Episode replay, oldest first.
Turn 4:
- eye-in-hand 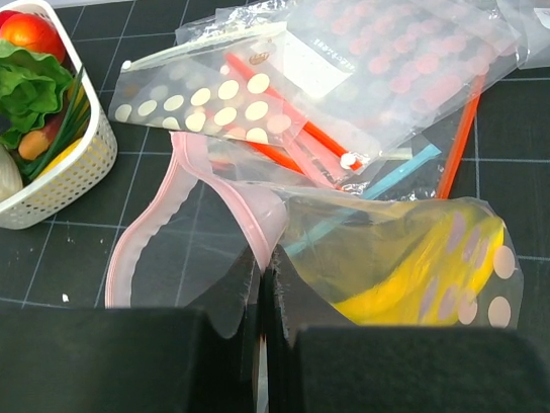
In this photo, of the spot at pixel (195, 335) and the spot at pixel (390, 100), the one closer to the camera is the spot at pixel (195, 335).
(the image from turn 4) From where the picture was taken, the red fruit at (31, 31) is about 512 millimetres away.
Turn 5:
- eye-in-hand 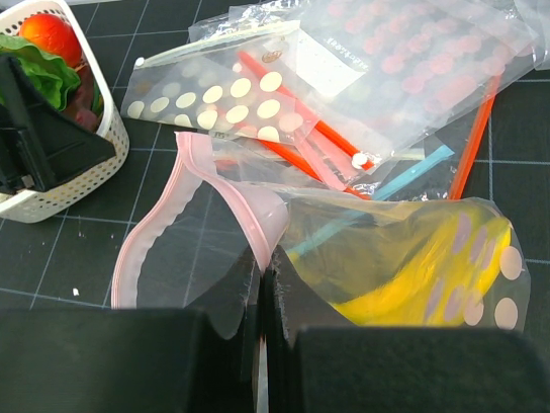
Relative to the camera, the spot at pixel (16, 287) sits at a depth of 504 millimetres.
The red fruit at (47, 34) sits 515 millimetres from the camera.
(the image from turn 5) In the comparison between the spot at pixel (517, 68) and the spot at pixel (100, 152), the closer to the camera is the spot at pixel (100, 152).
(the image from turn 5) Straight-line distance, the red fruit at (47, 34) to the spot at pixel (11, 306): 356 millimetres.
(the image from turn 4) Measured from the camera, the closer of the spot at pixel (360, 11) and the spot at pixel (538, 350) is the spot at pixel (538, 350).
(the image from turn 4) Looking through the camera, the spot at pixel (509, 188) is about 413 millimetres away.
